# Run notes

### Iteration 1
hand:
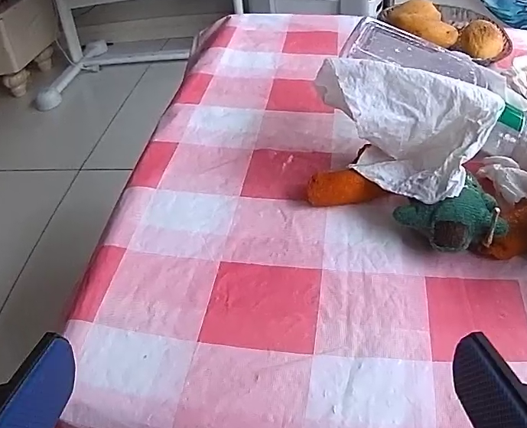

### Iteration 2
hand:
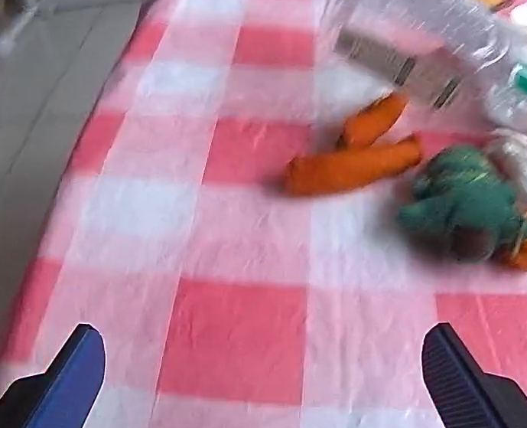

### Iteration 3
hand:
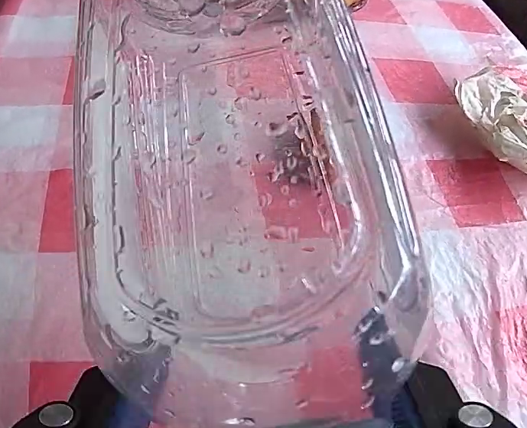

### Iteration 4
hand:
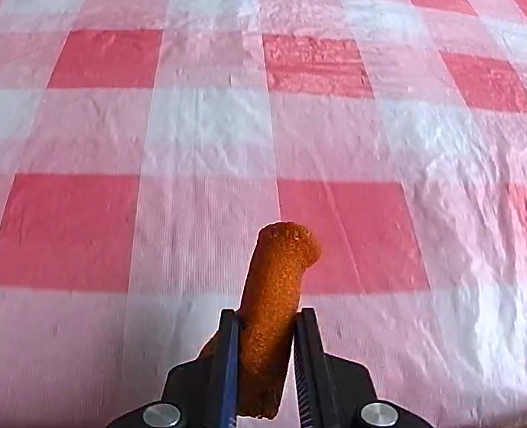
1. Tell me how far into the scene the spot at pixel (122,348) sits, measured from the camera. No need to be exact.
About 0.15 m.
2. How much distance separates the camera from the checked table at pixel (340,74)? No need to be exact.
About 0.24 m.
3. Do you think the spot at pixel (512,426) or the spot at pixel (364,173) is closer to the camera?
The spot at pixel (512,426).
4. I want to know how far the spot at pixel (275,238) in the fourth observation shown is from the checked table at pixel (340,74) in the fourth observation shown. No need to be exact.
About 0.15 m.
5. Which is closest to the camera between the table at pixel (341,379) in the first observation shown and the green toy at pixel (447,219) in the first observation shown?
The table.
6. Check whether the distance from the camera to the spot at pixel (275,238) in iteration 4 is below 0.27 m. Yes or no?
Yes.
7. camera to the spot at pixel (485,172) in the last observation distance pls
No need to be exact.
About 0.21 m.
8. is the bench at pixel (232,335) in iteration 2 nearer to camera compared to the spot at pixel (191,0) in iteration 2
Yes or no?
Yes.
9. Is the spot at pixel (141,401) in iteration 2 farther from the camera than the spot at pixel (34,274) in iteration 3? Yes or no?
No.
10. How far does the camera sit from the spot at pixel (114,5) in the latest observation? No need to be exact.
About 0.26 m.
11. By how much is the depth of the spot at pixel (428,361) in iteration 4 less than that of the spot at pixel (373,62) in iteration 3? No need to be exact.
0.19 m.
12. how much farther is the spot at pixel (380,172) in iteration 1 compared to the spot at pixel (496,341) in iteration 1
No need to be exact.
About 0.07 m.
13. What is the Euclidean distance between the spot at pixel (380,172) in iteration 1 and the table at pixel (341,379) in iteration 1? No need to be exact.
About 0.13 m.
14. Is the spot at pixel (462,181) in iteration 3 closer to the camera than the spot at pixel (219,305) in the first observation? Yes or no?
No.
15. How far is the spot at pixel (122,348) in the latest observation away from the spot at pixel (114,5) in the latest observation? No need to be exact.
About 0.21 m.
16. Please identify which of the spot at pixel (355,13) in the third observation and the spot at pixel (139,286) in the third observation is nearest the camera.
The spot at pixel (139,286) in the third observation.
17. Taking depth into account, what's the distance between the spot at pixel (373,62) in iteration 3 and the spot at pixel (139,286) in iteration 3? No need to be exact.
About 0.31 m.
